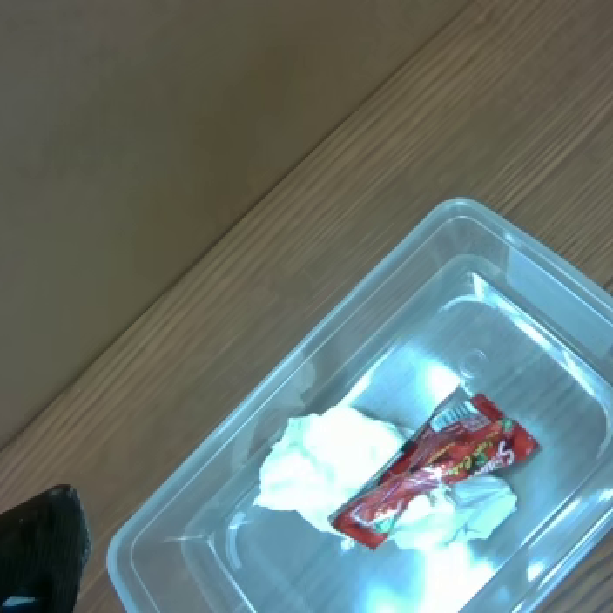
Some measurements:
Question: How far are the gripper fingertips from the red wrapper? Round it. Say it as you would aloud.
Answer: twenty-eight centimetres

